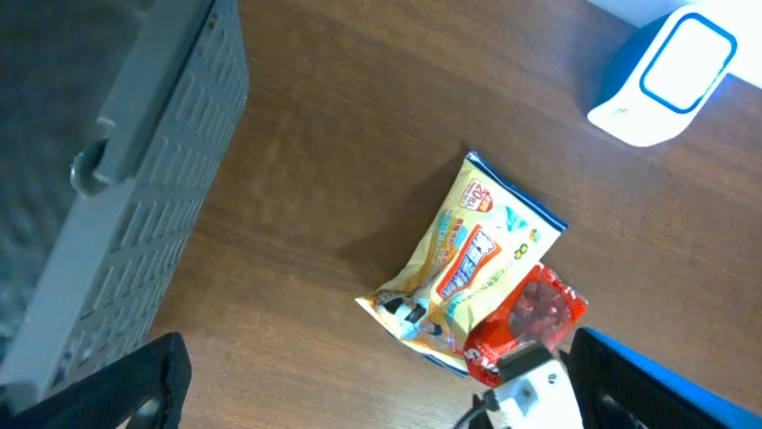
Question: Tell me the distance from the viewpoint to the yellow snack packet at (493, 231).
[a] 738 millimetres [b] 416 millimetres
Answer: b

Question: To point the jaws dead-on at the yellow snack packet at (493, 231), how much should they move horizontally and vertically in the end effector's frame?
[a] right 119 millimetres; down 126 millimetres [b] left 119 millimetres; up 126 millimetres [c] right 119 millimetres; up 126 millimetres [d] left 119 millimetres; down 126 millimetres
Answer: a

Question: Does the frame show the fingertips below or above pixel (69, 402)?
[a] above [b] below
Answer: a

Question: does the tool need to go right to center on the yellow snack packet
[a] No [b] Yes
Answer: b

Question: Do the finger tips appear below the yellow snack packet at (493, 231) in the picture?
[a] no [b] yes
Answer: b

